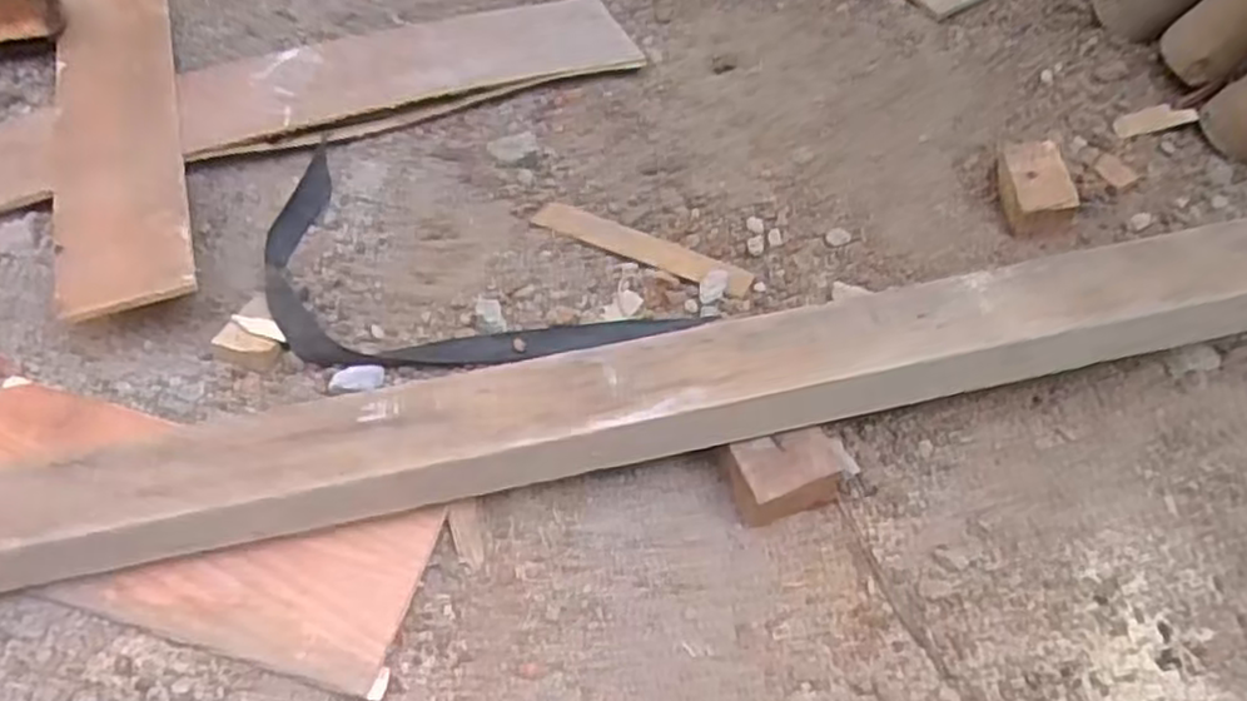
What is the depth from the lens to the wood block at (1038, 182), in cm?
64.7
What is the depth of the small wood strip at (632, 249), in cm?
63.3
